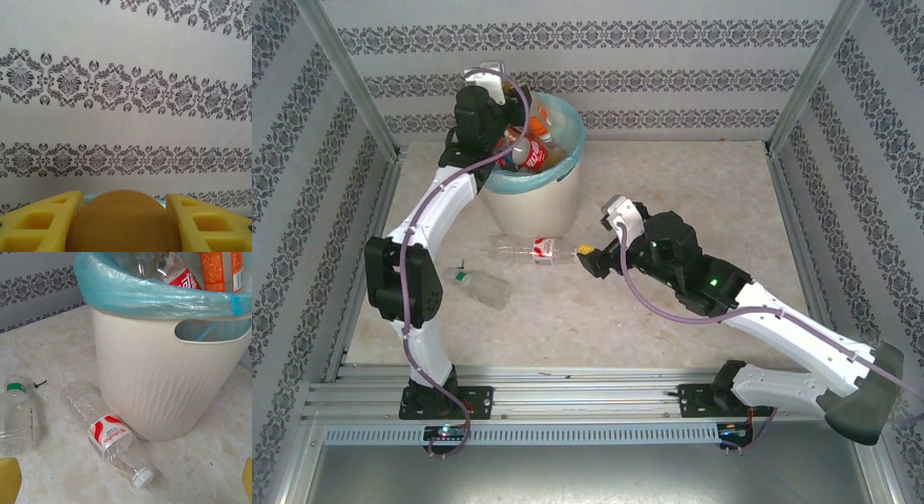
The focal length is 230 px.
What's the camera depth reading for the orange-labelled bottle located at <220, 266> in cm? -> 28.6 cm
Please tell me the depth of the spot at <199, 311> as seen from the camera. Report lengths in cm. -> 20.1 cm
Looking at this photo, what's the depth of the red-labelled bottle located at <179, 278> in cm? -> 28.8 cm
